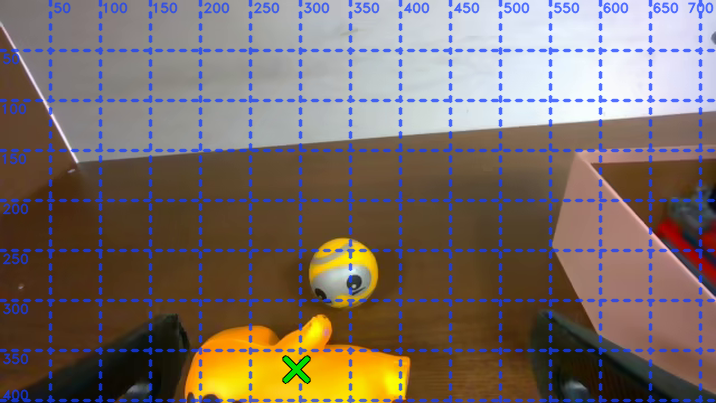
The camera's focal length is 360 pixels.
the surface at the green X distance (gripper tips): 5.7 inches
